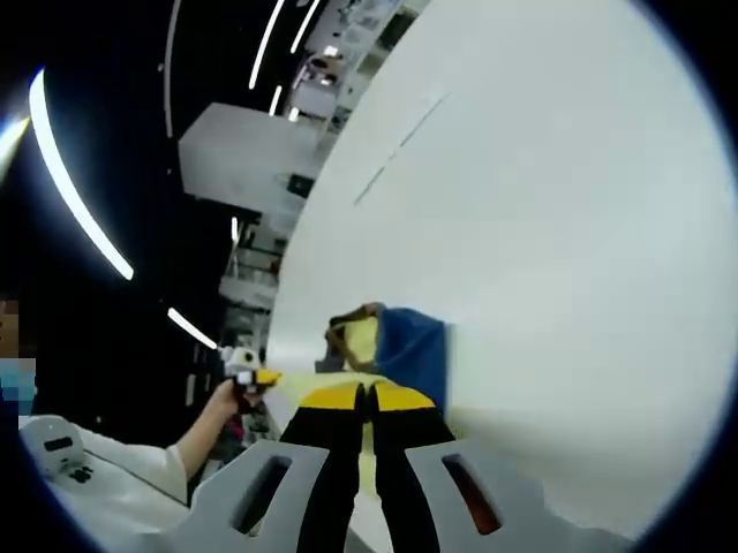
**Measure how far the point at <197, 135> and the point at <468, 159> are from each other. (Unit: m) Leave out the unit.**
3.49

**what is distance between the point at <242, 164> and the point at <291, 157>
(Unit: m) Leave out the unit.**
0.64

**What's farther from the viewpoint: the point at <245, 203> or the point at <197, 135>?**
point at <245, 203>

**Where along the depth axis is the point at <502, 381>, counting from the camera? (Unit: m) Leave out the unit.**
0.13

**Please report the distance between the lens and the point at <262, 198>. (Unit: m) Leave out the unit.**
3.08

